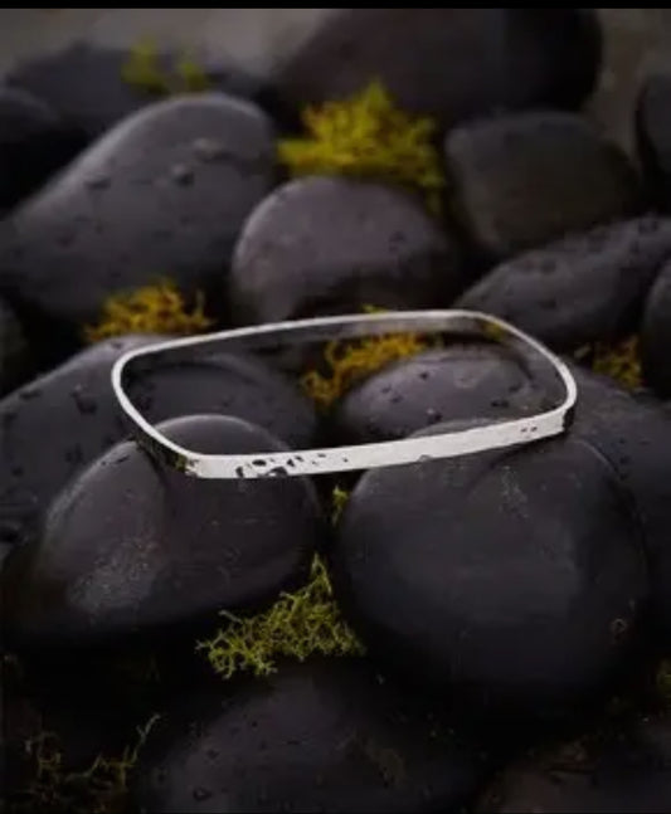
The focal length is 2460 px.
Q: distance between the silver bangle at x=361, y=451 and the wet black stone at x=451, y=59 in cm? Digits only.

15.3

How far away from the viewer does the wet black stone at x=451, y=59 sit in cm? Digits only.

47.3

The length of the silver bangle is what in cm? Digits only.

6.3

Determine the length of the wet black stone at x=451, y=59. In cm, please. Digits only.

6.1

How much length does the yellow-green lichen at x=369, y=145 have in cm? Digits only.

3.0

